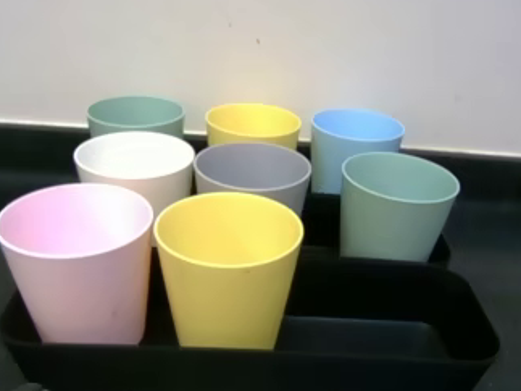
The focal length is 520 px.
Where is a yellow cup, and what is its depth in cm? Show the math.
Pixel: (229, 233)
Edge pixels: (228, 193), (228, 346)
Apparent size = 346 - 193 = 153 px
True size ≈ 8.4 cm
Depth = focal length × true size / apparent size = 520 × 8.4 / 153 = 28.5 cm
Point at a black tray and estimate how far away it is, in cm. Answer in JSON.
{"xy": [387, 338], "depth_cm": 33.4}
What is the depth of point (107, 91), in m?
0.46
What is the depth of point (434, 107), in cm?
46.5
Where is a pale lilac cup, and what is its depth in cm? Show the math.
Pixel: (71, 228)
Edge pixels: (73, 184), (73, 341)
Apparent size = 341 - 184 = 157 px
True size ≈ 8.5 cm
Depth = focal length × true size / apparent size = 520 × 8.5 / 157 = 28.2 cm
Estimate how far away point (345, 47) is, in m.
0.43
